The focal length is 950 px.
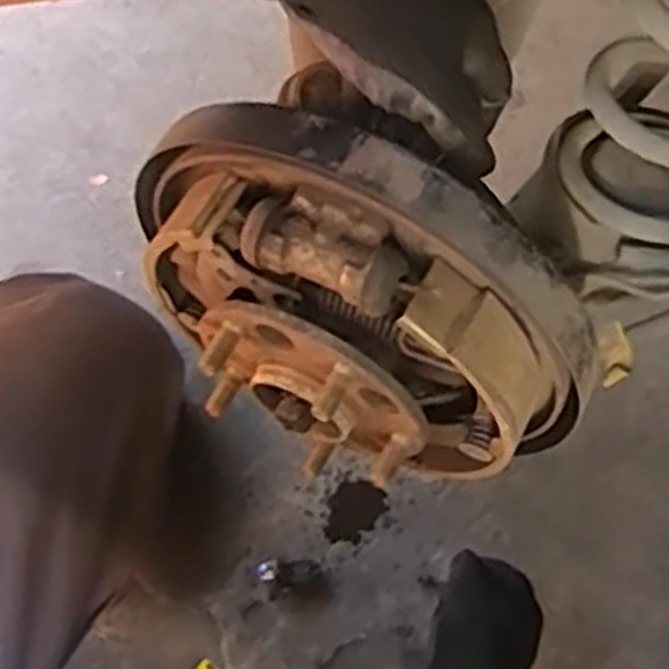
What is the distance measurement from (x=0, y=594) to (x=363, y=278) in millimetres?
260

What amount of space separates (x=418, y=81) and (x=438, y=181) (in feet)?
0.14

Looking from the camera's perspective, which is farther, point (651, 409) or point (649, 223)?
point (651, 409)

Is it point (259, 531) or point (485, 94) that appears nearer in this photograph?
point (485, 94)

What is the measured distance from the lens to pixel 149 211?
503 millimetres

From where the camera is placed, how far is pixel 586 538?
2.759 ft

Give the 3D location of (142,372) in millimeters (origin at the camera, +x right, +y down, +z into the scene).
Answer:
(-118, 24, 599)

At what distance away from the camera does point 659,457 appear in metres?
0.87

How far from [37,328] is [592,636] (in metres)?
0.54

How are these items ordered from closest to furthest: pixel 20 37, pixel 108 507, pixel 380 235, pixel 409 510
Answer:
pixel 380 235 < pixel 108 507 < pixel 409 510 < pixel 20 37

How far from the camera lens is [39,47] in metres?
1.13

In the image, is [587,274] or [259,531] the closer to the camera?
[587,274]

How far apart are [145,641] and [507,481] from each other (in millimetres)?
352

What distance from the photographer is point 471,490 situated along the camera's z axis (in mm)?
873

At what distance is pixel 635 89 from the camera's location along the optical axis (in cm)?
71.6

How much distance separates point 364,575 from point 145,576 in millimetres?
194

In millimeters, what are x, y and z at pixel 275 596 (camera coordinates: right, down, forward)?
(-52, 229, 822)

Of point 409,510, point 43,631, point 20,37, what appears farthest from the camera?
point 20,37

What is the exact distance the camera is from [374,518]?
0.85m

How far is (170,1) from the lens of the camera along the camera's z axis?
3.789 ft

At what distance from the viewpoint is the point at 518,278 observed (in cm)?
42.6

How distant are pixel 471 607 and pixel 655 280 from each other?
23.4 centimetres

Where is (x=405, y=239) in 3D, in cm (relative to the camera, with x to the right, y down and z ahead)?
(3.4, -4.4, 44.8)
